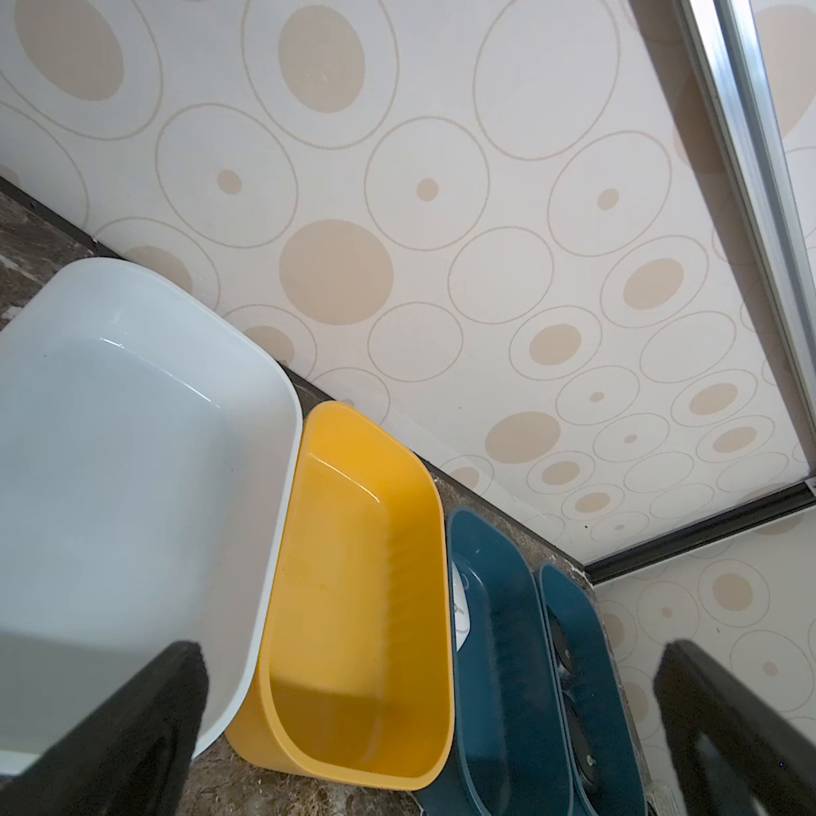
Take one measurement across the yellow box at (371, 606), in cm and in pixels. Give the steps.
Actual span ≈ 24.8 cm
Endpoints: (327, 779), (411, 453)
Span in pixels = √((411 - 327)² + (779 - 453)²) = 337 px
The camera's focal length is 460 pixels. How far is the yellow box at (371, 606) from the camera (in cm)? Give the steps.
Distance = focal length × actual span / span in pixels = 460 × 24.8 / 337 = 33.9 cm
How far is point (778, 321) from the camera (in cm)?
49.1
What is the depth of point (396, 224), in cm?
40.1
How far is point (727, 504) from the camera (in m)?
0.794
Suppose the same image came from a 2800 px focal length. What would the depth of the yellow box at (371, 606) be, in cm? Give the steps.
Distance = focal length × actual span / span in pixels = 2800 × 24.8 / 337 = 206.1 cm
